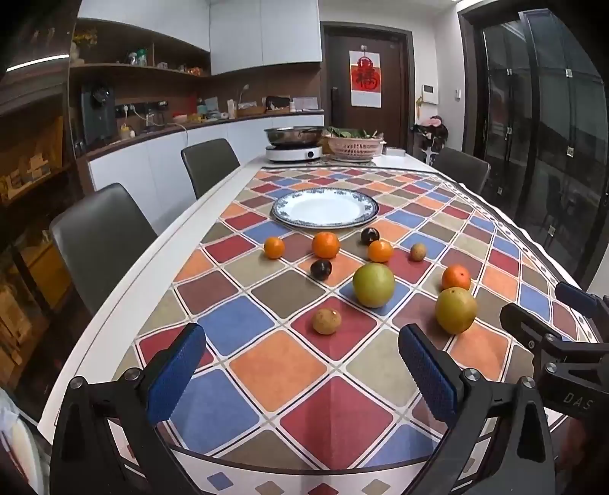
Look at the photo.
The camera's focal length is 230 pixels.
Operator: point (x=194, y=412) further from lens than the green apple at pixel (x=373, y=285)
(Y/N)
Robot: N
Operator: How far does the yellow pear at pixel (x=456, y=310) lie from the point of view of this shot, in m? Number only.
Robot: 0.190
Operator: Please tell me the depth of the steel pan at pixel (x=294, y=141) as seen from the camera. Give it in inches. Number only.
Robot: 34.0
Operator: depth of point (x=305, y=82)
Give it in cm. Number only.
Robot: 181.5
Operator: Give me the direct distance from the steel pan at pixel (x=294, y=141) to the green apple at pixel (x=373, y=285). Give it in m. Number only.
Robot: 0.815
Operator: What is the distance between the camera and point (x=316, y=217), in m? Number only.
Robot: 0.448
